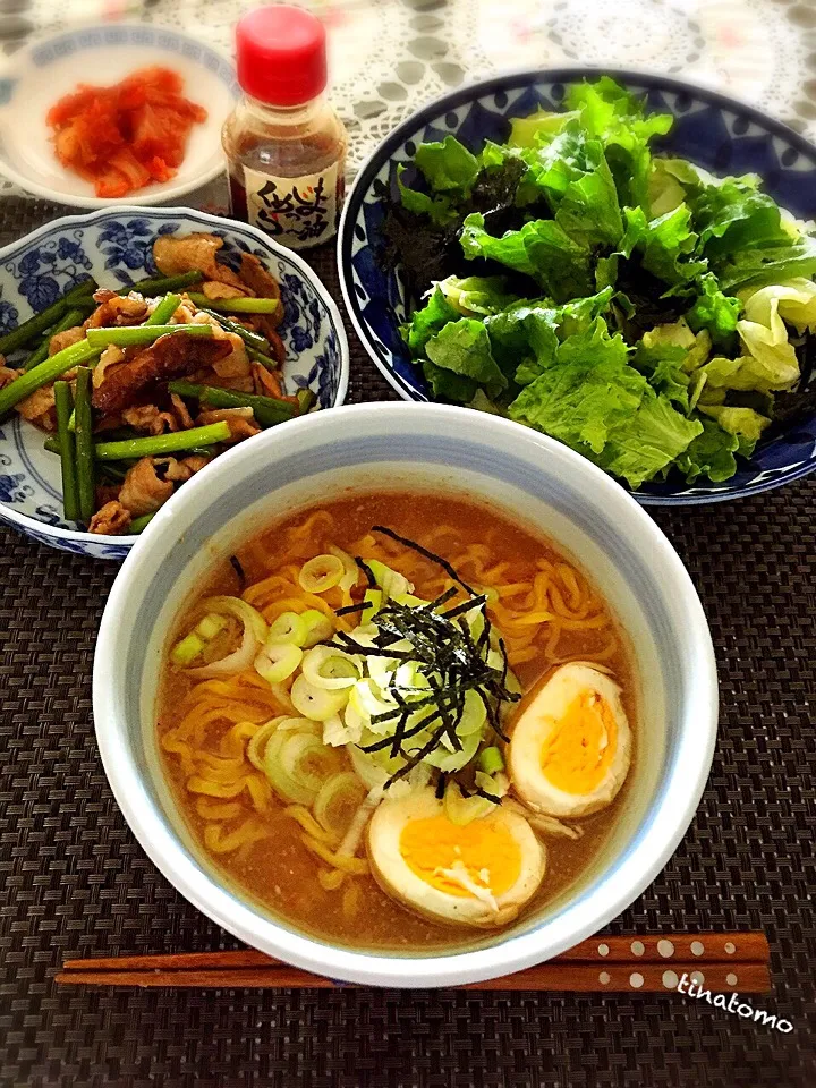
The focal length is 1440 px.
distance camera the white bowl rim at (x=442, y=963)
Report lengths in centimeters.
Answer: ~38.0 cm
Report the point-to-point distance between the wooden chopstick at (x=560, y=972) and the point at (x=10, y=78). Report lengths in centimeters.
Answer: ~49.3 cm
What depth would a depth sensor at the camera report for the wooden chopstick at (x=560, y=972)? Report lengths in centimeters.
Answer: ~47.0 cm
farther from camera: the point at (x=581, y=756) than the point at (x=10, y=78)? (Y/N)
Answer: N
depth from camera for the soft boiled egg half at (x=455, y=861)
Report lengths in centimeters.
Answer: ~43.8 cm
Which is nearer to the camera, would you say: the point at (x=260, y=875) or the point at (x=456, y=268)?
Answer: the point at (x=260, y=875)
